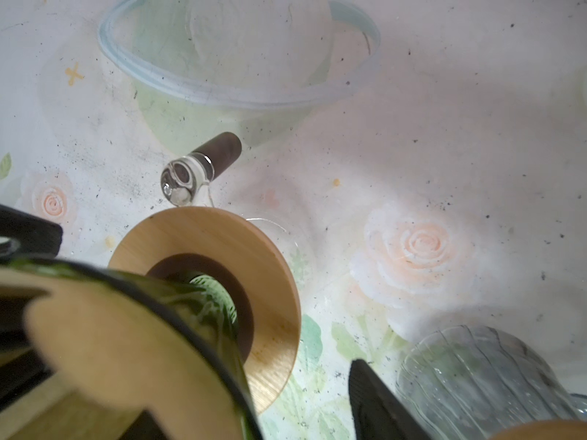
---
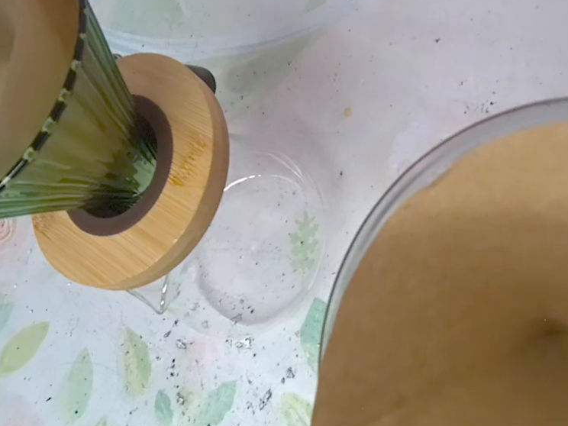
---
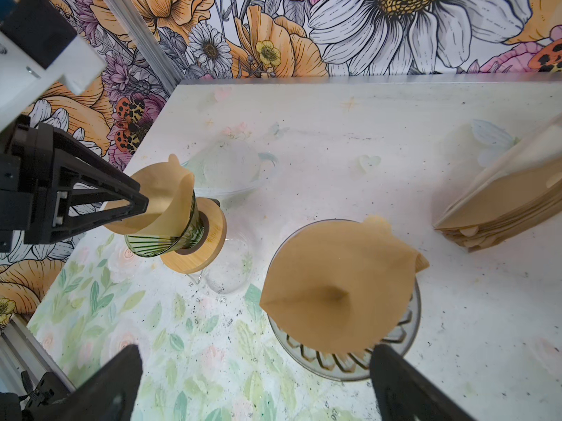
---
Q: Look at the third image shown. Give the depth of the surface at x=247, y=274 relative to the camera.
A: About 0.388 m
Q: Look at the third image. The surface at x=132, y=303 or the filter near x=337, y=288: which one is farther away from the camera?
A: The surface at x=132, y=303
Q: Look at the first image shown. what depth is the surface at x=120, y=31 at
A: About 0.247 m
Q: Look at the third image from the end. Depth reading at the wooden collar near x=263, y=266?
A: About 0.106 m
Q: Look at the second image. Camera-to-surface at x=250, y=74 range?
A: About 0.381 m
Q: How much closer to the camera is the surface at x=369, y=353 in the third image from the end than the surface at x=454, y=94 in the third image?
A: 0.218 m
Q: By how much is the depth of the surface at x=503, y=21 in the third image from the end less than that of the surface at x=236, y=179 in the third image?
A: 0.274 m
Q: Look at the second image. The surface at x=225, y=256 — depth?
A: About 0.351 m
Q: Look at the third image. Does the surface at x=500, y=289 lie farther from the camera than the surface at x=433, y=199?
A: No
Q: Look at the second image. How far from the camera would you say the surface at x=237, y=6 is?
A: About 0.403 m
